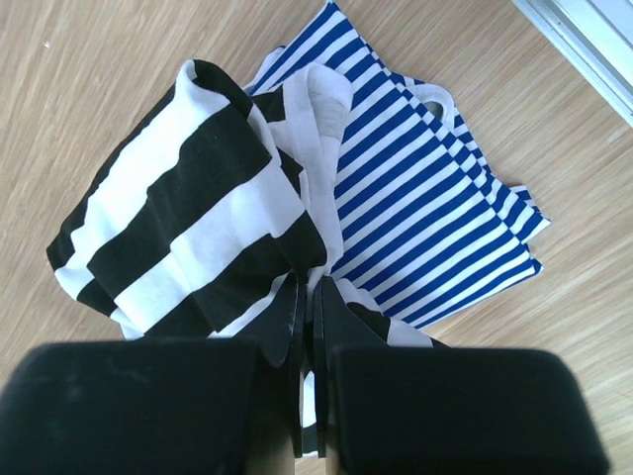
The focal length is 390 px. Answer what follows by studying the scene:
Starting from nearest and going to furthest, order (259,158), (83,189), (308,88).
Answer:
(259,158) → (308,88) → (83,189)

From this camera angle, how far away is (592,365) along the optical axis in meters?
0.22

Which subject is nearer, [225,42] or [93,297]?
[93,297]

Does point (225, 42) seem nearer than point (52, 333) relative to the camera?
Yes

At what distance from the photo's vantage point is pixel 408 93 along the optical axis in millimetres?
183

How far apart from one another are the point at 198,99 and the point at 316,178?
0.05 m

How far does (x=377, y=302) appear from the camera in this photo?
0.702ft

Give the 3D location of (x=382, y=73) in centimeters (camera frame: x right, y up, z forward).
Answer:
(3.0, 7.6, 18.0)

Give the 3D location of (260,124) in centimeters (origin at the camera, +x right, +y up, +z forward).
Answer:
(-2.1, 4.2, 14.4)

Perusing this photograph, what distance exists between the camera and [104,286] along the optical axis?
169 mm

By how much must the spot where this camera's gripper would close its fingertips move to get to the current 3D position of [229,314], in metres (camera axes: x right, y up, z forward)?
(-0.032, -0.012, 0.004)

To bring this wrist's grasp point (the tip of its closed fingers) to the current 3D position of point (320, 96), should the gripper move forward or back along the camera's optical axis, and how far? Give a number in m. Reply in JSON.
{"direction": "forward", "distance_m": 0.023}

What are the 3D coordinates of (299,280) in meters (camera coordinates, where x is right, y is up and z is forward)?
(-0.007, -0.015, 0.135)

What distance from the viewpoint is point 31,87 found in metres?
0.25

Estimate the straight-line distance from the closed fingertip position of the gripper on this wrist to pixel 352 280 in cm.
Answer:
6.6

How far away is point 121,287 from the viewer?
167 millimetres

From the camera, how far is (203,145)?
5.44 inches

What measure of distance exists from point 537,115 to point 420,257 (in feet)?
0.29

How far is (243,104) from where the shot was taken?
143 millimetres

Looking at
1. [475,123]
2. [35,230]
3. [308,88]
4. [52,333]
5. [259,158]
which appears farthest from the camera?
[52,333]

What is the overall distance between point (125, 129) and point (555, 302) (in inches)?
10.93

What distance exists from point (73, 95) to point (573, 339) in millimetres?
338

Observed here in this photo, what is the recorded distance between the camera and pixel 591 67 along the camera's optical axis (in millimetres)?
175

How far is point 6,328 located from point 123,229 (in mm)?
278

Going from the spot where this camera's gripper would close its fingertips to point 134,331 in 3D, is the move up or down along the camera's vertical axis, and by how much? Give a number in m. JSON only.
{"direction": "down", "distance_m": 0.026}

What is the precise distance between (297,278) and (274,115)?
7.3cm

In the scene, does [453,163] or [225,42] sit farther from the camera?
[225,42]
